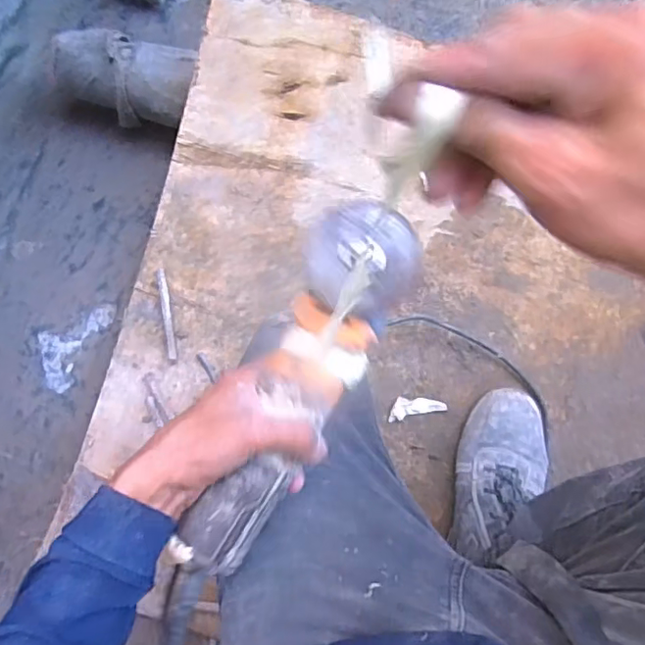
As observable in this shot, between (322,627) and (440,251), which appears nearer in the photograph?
(322,627)

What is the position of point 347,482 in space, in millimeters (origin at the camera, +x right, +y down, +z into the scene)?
(22, 140, 490)

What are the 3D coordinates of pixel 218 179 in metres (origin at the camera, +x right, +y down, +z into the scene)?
(-0.141, -0.193, 0.763)

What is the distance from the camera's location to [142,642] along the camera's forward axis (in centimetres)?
78.7

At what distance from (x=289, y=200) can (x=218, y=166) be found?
0.348 feet

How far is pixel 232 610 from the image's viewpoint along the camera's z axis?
1.570ft

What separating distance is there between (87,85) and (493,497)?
76.4 centimetres

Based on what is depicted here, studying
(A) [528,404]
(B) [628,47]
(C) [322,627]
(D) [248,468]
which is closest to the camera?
(B) [628,47]

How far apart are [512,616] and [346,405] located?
0.718 ft

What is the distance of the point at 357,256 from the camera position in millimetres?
404

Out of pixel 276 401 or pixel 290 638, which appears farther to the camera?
pixel 290 638

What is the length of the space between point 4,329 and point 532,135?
2.755 ft

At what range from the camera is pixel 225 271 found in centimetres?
77.8

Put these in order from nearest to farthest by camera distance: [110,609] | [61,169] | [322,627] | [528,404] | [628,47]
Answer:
[628,47]
[110,609]
[322,627]
[528,404]
[61,169]

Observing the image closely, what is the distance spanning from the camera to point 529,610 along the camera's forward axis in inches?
16.24

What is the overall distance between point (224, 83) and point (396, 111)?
0.603m

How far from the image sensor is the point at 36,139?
0.877 meters

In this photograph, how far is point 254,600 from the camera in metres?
0.470

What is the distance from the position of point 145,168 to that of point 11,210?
0.210m

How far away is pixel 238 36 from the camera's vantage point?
73.7 centimetres

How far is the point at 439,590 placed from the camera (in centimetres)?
43.0

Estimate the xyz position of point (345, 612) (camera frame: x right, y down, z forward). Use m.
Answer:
(0.018, 0.225, 0.438)

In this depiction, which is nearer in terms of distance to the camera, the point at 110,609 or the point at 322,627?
the point at 110,609
